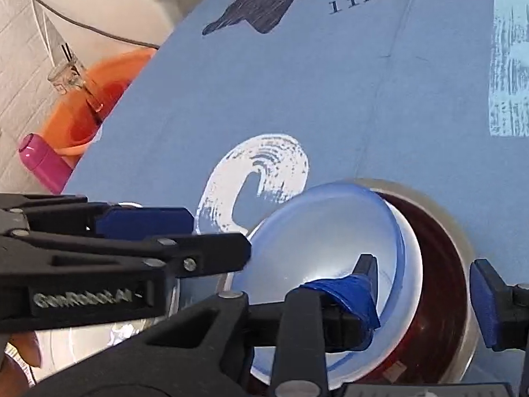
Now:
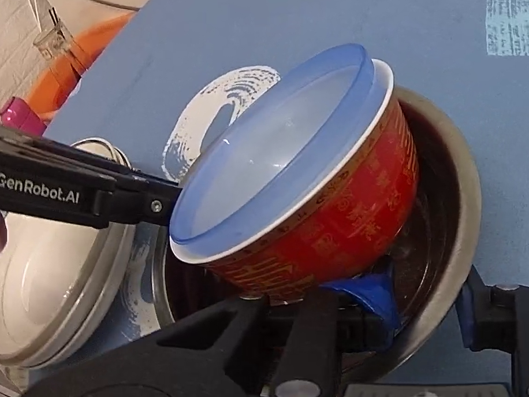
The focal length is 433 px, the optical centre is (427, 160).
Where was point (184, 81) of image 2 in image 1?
[208, 143]
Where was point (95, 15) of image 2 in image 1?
[108, 48]
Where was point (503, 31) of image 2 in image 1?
[505, 109]
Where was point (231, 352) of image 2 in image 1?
on the gripper
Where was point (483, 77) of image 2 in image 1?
[486, 159]
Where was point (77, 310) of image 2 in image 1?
hidden
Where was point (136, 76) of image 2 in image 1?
[158, 131]
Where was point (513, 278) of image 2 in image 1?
hidden
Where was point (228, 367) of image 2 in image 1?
on the gripper
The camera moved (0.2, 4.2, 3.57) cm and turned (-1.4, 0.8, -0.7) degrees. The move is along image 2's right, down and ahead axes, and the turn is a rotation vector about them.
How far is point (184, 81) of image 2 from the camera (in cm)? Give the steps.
Match in image 1: (208, 143)
Lens distortion: too large to triangulate
Depth by eye ~ 33.4 cm
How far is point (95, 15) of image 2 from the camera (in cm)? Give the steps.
Match in image 1: (108, 48)
Lens distortion: too large to triangulate
Depth by eye ~ 70.1 cm
